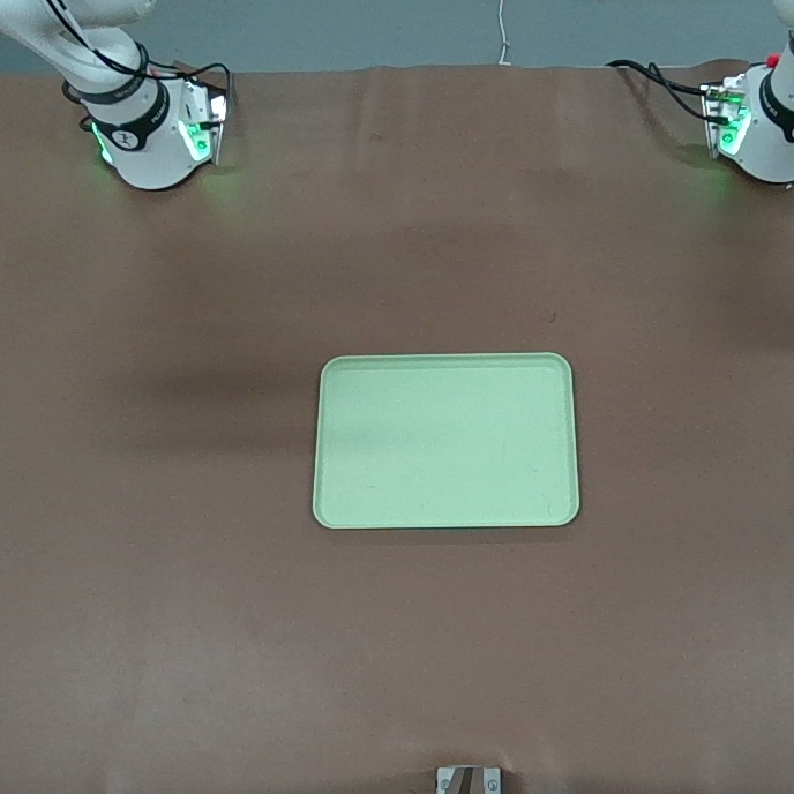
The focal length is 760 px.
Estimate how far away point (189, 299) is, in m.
1.231
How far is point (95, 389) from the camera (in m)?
1.177
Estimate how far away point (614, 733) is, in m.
0.989
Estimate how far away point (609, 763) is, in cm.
97.6
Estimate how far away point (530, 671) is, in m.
1.016
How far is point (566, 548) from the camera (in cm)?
107.2
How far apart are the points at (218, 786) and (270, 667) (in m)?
0.154
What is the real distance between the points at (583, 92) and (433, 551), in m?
0.858
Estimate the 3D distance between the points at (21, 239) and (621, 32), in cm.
201.9
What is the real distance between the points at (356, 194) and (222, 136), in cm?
27.6
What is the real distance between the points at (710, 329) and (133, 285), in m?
0.929
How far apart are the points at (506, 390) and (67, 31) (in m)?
0.786
